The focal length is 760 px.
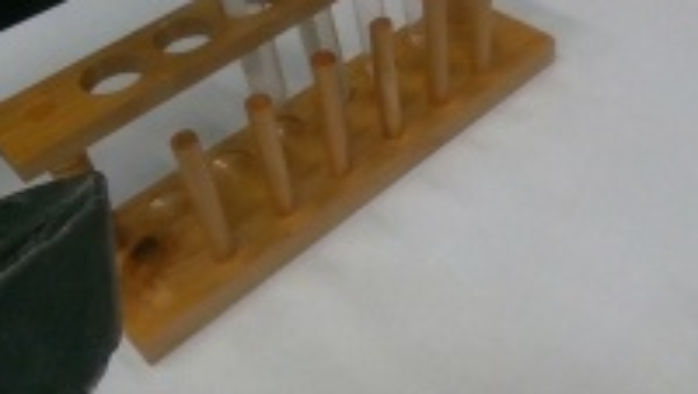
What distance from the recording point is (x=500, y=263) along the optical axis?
0.972 ft

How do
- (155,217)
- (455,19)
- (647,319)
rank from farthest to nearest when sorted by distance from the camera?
(455,19) > (155,217) > (647,319)

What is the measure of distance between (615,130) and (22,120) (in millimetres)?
243

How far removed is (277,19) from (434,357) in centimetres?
13.7

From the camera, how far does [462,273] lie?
0.295 metres

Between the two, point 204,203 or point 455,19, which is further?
point 455,19

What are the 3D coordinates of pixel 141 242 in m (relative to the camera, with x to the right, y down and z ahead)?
(-0.081, 0.018, 0.309)

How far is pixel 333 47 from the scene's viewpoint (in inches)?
12.72

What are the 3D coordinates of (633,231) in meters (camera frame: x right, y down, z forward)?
(0.114, 0.014, 0.298)

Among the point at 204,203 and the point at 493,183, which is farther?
the point at 493,183

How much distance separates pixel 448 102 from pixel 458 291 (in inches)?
3.72

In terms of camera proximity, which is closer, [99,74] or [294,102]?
[99,74]

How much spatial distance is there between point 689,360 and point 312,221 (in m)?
0.149

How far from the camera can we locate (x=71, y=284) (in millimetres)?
79

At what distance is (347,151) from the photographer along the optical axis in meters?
0.313

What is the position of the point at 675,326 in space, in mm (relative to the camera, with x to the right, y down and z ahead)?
(117, 46, 266)

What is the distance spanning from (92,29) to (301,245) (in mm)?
232

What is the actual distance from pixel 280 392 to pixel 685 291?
0.152 meters

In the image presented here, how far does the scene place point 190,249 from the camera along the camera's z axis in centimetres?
30.3

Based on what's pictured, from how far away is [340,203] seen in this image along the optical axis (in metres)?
0.313

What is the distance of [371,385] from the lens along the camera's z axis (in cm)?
26.8

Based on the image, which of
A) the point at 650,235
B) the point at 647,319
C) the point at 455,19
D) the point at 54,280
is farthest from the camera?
the point at 455,19

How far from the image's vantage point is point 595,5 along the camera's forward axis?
1.339ft
